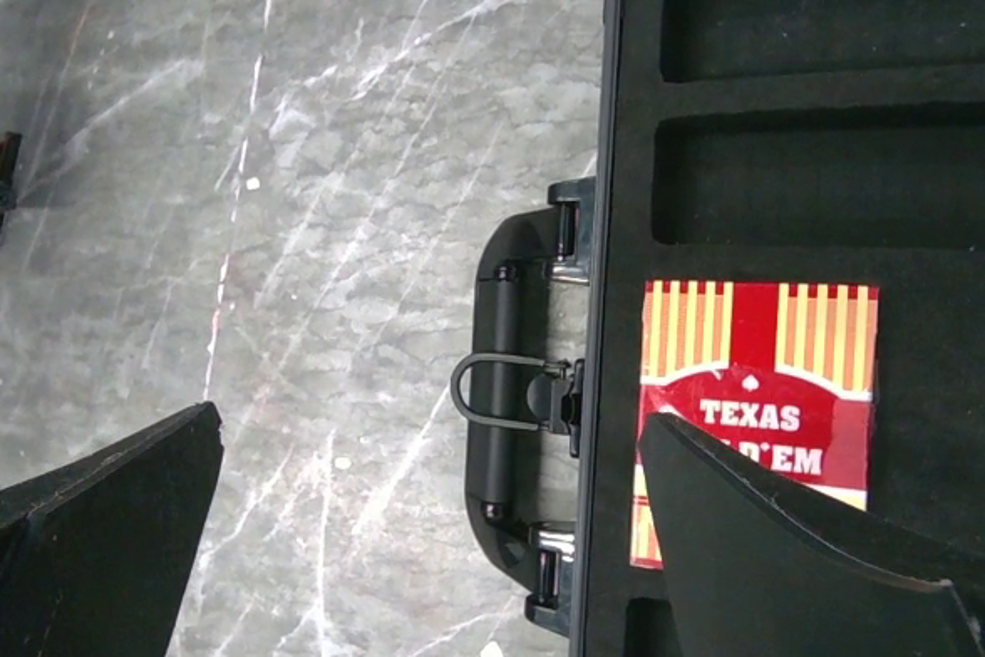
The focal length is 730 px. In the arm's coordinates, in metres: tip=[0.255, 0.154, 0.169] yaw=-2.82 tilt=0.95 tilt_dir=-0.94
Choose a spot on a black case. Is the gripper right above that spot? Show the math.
Black case: at (843, 143)
Where the gripper would land: (563, 390)
Error right in the image ~ 0.088 m
Error up in the image ~ 0.081 m
Image right, in the arm's axes = (cos(yaw), sin(yaw)) = (cos(-2.82), sin(-2.82)) = (-0.949, -0.316)
Image up, in the arm's axes = (-sin(yaw), cos(yaw)) = (0.316, -0.949)
Move = error right * image right + error up * image up = 0.088 * (-0.949, -0.316) + 0.081 * (0.316, -0.949) = (-0.058, -0.105) m
New position = tip + move = (0.255, 0.154) + (-0.058, -0.105) = (0.197, 0.049) m
Length of the move = sqrt((-0.058)**2 + (-0.105)**2) = 0.120 m
Lined up (within 0.02 m)? 0.120 >= 0.02, so no
